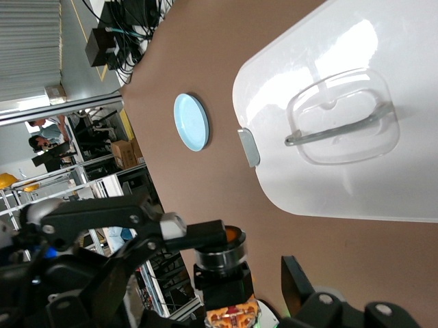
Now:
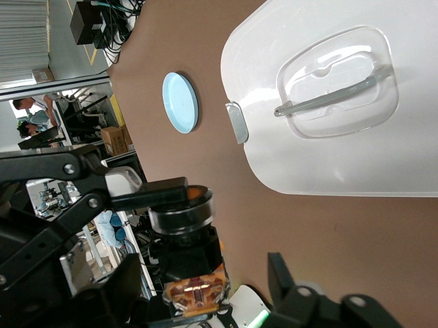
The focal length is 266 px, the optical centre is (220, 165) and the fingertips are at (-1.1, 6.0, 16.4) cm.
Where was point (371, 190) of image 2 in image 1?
[379, 215]
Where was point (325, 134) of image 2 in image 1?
[333, 161]
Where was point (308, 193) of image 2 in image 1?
[319, 214]
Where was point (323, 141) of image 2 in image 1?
[331, 167]
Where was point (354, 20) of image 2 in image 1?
[356, 63]
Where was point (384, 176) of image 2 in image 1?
[389, 202]
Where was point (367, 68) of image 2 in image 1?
[369, 105]
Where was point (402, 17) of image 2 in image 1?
[399, 62]
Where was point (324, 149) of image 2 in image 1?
[332, 175]
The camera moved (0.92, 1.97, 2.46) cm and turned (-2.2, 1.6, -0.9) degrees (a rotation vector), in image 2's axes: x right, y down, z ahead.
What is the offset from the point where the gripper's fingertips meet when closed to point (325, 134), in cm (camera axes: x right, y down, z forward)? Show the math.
Same point in image 1: (333, 161)
Lens distortion: small
Without the rotation = (333, 161) rotated by (2.2, -1.6, 0.9) degrees = (325, 153)
Parallax in y = 153 - 134 = 19 px
Pixels from centre = 153 - 165 = -12 px
Depth = (focal length * move down - pixels from centre * move ahead) / parallax = (266 * 1.97 - (-12) * 2.46) / 19 = (524.02 - (-29.52)) / 19 = 553.54 / 19 = 29.1 cm
Right of the camera = (x - centre x) * depth / focal length = (325 - 220) * 29.1 / 266 = 11.5 cm
Down from the camera = (y - centre y) * depth / focal length = (134 - 165) * 29.1 / 266 = -3.4 cm
From the fingertips = (right, down, depth) - fingertips = (11.5, -3.4, 29.1) - (-1.1, 6.0, 16.4) = (12.6, -9.4, 12.7) cm
If I closed now, would that point be between the fingertips? no
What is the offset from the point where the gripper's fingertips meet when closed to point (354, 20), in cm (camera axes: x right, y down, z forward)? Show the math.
Same point in image 1: (356, 63)
Lens distortion: small
Without the rotation = (356, 63) rotated by (2.2, -1.6, 0.9) degrees = (350, 55)
Parallax in y = 55 - 20 = 35 px
Pixels from centre = 55 - 165 = -110 px
Depth = (focal length * move down - pixels from centre * move ahead) / parallax = (266 * 1.97 - (-110) * 2.46) / 35 = (524.02 - (-270.6)) / 35 = 794.62 / 35 = 22.7 cm
Right of the camera: about 11.6 cm
Down from the camera: about -12.5 cm
From the fingertips = (right, down, depth) - fingertips = (11.6, -12.5, 22.7) - (-1.1, 6.0, 16.4) = (12.7, -18.5, 6.3) cm
If I closed now, would that point be between the fingertips? no
